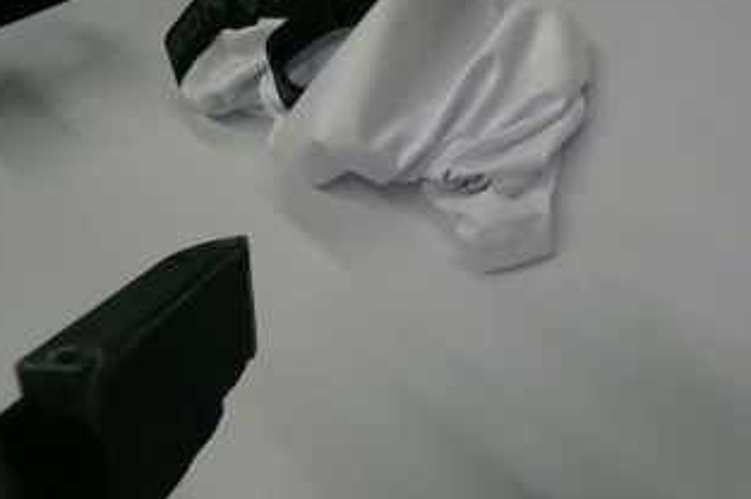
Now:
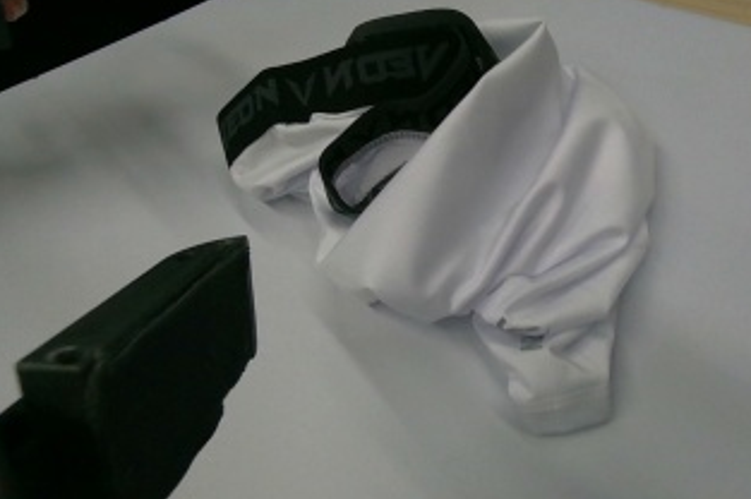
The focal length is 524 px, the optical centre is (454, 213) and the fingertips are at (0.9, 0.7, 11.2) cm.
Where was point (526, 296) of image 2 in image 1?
[470, 150]
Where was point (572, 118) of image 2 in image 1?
[509, 8]
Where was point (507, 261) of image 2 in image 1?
[451, 125]
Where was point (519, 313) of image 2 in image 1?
[464, 164]
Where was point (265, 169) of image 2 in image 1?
[215, 79]
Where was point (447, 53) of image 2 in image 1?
out of view
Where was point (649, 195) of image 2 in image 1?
[584, 75]
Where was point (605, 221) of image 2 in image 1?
[543, 87]
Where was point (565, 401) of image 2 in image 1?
[509, 234]
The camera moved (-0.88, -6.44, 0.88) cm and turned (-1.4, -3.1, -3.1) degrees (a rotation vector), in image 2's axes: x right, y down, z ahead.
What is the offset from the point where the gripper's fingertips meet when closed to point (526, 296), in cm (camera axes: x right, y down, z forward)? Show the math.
In image 1: (470, 150)
Lens distortion: small
With the camera's turn undone = (470, 150) rotated by (1.4, 3.1, 3.1) degrees = (502, 138)
Shift in y = 138 − 296 = -158 px
Pixels from centre = 138 − 213 = -75 px
Depth = (focal length × move down − pixels from centre × move ahead) ÷ shift = (524 × (-6.44) − (-75) × 0.88) ÷ (-158) = (-3374.56 − (-66)) ÷ (-158) = -3308.56 ÷ (-158) = 20.9 cm
Right of the camera = (x − centre x) × depth ÷ focal length = (526 − 454) × 20.9 ÷ 524 = 2.9 cm
Down from the camera = (y − centre y) × depth ÷ focal length = (296 − 213) × 20.9 ÷ 524 = 3.3 cm
Offset = (right, down, depth) − fingertips = (2.9, 3.3, 20.9) − (0.9, 0.7, 11.2) = (2.0, 2.6, 9.7) cm
Between the fingers? no
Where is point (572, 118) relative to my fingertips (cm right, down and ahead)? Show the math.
In image 1: (509, 8)
Lens distortion: small
With the camera's turn undone = (509, 8) rotated by (1.4, 3.1, 3.1) degrees = (550, -4)
Shift in y = -4 − 118 = -122 px
Pixels from centre = -4 − 213 = -217 px
Depth = (focal length × move down − pixels from centre × move ahead) ÷ shift = (524 × (-6.44) − (-217) × 0.88) ÷ (-122) = (-3374.56 − (-190.96)) ÷ (-122) = -3183.6 ÷ (-122) = 26.1 cm
Right of the camera = (x − centre x) × depth ÷ focal length = (572 − 454) × 26.1 ÷ 524 = 5.9 cm
Down from the camera = (y − centre y) × depth ÷ focal length = (118 − 213) × 26.1 ÷ 524 = -4.7 cm
Offset = (right, down, depth) − fingertips = (5.9, -4.7, 26.1) − (0.9, 0.7, 11.2) = (5.0, -5.4, 14.9) cm
Between the fingers? no
